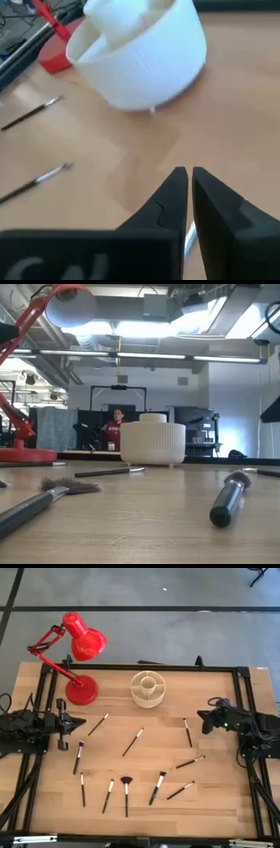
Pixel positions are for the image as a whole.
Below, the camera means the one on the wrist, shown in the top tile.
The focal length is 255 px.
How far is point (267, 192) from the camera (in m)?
0.188
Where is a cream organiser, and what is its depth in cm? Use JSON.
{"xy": [141, 57], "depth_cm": 24.0}
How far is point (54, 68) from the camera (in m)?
0.527
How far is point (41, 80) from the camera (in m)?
0.548
